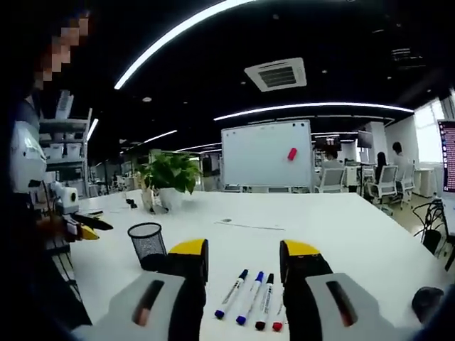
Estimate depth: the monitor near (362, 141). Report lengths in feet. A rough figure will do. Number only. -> 9
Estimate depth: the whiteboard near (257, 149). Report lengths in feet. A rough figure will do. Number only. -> 5
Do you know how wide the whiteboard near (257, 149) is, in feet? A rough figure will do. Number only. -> 2
